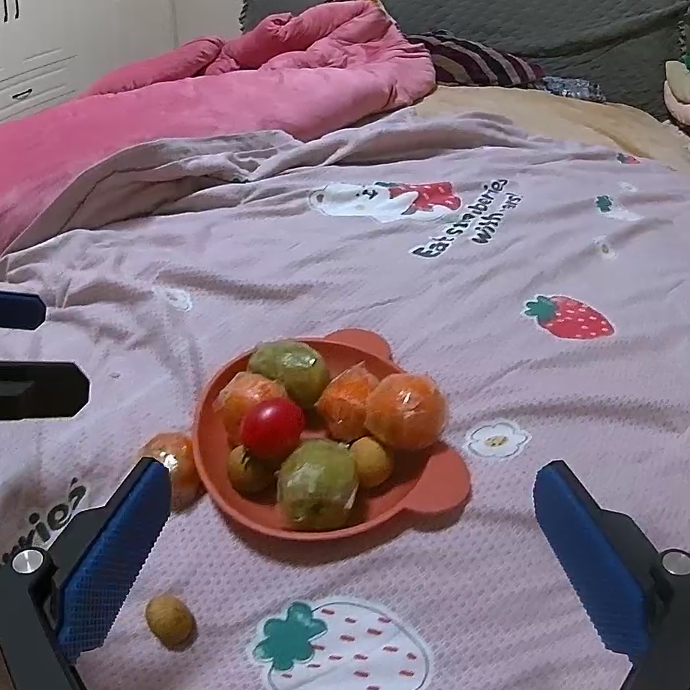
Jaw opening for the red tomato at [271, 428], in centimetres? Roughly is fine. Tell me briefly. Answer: For the red tomato at [271, 428], the width is 3 cm.
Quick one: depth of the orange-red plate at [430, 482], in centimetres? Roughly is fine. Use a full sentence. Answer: The orange-red plate at [430, 482] appears at a camera distance of 22 cm.
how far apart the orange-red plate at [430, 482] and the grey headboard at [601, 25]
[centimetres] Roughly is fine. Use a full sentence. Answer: The straight-line distance between the orange-red plate at [430, 482] and the grey headboard at [601, 25] is 199 cm.
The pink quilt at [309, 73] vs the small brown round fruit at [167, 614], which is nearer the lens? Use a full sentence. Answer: Between the pink quilt at [309, 73] and the small brown round fruit at [167, 614], the lens is nearest to the small brown round fruit.
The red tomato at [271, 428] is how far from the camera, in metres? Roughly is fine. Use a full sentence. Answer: The red tomato at [271, 428] appears at a camera distance of 0.22 m.
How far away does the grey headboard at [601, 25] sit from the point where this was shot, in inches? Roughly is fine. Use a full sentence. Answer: Seen from the camera, the grey headboard at [601, 25] lies at a depth of 52 in.
